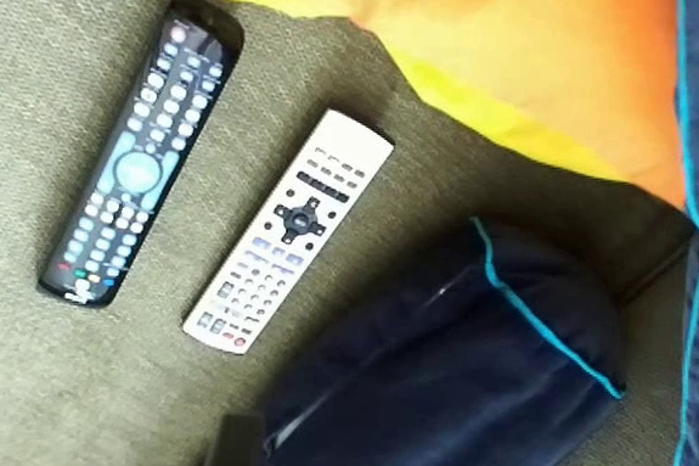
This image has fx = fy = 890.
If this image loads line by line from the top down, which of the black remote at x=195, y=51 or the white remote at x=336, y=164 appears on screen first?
the black remote
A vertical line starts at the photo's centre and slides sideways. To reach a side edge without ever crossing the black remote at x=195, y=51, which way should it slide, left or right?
right
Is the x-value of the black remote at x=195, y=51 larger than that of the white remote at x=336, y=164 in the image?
no
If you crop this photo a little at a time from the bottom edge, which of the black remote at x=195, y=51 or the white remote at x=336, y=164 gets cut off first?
the white remote
